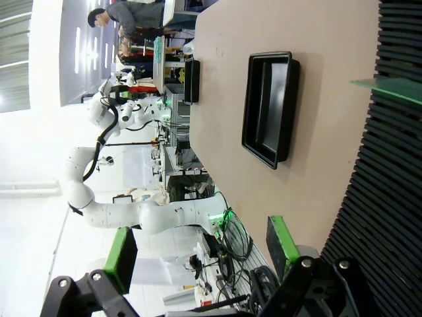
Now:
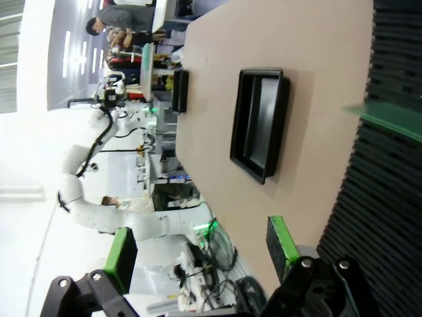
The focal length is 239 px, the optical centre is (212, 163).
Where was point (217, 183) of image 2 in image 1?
[231, 171]
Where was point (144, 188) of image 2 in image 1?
[160, 180]
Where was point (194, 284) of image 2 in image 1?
[210, 275]
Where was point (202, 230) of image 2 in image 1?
[217, 220]
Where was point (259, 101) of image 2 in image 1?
[270, 86]
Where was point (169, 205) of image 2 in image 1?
[185, 196]
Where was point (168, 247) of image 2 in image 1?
[184, 238]
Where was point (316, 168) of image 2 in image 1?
[329, 151]
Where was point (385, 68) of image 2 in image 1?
[394, 46]
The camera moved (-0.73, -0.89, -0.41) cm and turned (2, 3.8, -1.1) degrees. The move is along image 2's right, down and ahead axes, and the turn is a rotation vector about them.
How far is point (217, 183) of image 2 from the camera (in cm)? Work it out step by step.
Same point in image 1: (231, 171)
Lens distortion: small
Without the rotation = (231, 171) rotated by (-2, -3.8, 1.1) degrees = (215, 180)
Parallax in y = 180 − 183 = -3 px, too small to triangulate
Estimated depth ≈ 65.3 cm
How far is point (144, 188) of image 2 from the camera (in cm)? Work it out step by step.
Same point in image 1: (160, 180)
Lens distortion: small
Without the rotation = (160, 180) rotated by (-2, -3.8, 1.1) degrees = (143, 188)
Parallax in x = 143 − 144 = -1 px, too small to triangulate
Estimated depth ≈ 280.5 cm
